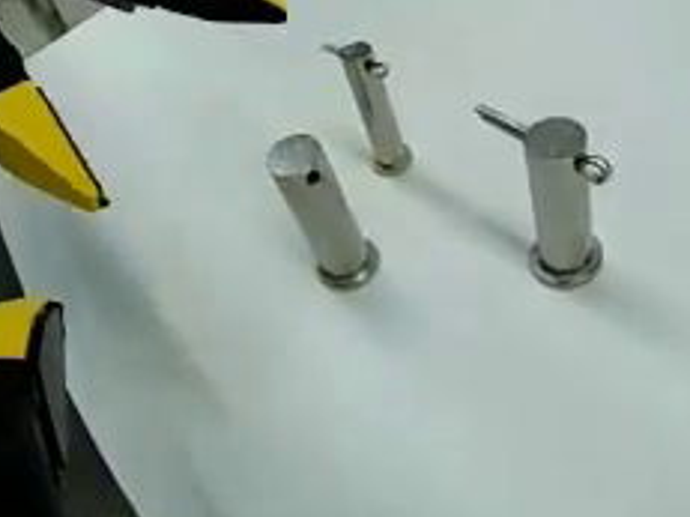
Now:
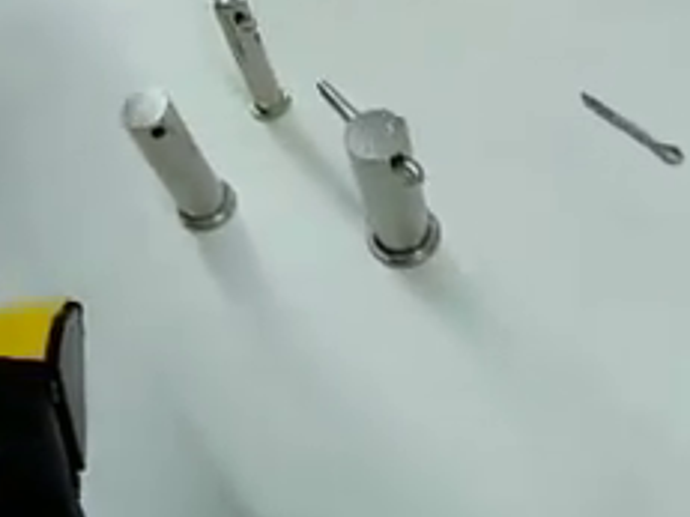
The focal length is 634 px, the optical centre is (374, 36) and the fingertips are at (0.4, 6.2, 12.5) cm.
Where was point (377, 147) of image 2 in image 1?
[559, 151]
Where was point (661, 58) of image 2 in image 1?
out of view
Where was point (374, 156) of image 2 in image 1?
[557, 160]
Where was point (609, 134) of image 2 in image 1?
out of view
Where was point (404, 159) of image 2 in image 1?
[586, 161]
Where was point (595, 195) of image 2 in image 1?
out of view
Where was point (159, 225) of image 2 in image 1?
[303, 286]
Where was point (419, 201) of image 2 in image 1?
[586, 216]
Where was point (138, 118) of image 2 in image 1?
[289, 163]
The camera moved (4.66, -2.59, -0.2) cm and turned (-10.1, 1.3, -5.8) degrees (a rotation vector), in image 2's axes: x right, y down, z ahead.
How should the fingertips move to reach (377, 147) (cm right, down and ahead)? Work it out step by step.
Match in image 1: (559, 151)
Lens distortion: small
Corrected for the turn = (559, 151) rotated by (10.1, -1.3, 5.8) degrees = (534, 55)
Parallax in x = 534 − 377 = 157 px
Pixels from centre = 534 − 374 = 160 px
Depth = (focal length × move right − pixels from centre × move ahead) / parallax = (634 × 4.66 − 160 × (-0.2)) / 157 = (2954.44 − (-32)) / 157 = 2986.44 / 157 = 19.0 cm
Right of the camera = (x − centre x) × depth / focal length = (377 − 374) × 19.0 / 634 = 0.1 cm
Down from the camera = (y − centre y) × depth / focal length = (147 − 36) × 19.0 / 634 = 3.3 cm
From the fingertips = (right, down, depth) − fingertips = (0.1, 3.3, 19.0) − (0.4, 6.2, 12.5) = (-0.3, -2.9, 6.5) cm
Between the fingers? no
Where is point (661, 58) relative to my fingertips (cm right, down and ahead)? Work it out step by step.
Match in image 1: out of view, so can't triangulate
Estimated depth ≈ 27.2 cm
Right of the camera ≈ 13.3 cm
Down from the camera ≈ 1.0 cm
From the fingertips = (right, down, depth) − fingertips = (13.3, 1.0, 27.2) − (0.4, 6.2, 12.5) = (12.9, -5.2, 14.7) cm
Between the fingers? no
